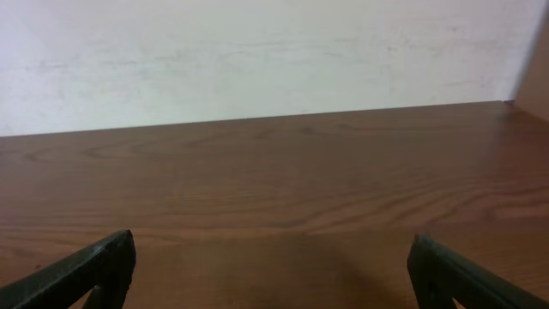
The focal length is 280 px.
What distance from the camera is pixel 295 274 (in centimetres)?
27.7

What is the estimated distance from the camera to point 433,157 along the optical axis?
440mm

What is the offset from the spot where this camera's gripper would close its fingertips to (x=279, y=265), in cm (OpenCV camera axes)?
(0.8, 8.1, 19.1)

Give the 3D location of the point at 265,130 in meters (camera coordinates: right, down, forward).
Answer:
(-0.013, -0.047, 0.565)

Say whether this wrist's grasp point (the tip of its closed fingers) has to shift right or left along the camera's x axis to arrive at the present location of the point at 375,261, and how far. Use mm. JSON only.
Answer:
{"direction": "right", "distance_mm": 106}

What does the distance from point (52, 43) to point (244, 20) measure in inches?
14.29

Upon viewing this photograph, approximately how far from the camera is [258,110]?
60.5 cm

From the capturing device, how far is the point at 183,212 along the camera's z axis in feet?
1.202

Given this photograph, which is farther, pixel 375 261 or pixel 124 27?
pixel 124 27

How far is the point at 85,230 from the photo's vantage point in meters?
0.347

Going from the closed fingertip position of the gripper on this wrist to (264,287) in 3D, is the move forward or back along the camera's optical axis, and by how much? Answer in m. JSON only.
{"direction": "forward", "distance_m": 0.171}

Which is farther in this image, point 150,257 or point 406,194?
point 406,194

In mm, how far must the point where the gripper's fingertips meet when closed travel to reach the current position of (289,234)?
236

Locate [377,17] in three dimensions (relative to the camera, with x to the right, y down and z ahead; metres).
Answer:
(0.197, -0.254, 0.518)

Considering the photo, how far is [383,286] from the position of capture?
0.260 m

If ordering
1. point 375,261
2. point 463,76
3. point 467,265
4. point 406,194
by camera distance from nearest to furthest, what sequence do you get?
point 467,265
point 375,261
point 406,194
point 463,76

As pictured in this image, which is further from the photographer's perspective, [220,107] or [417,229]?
[220,107]

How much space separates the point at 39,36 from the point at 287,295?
0.621 metres

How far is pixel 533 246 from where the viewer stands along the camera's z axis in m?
0.287

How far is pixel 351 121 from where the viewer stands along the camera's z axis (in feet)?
1.877

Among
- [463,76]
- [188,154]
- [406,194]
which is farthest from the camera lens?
[463,76]

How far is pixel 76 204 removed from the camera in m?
0.393

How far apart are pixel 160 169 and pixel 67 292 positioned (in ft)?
1.377

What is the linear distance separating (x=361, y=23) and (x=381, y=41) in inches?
2.16

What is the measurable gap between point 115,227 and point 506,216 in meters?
0.475

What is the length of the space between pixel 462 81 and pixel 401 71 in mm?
141

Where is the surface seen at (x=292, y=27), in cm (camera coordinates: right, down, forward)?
(3.8, -23.5, 52.1)
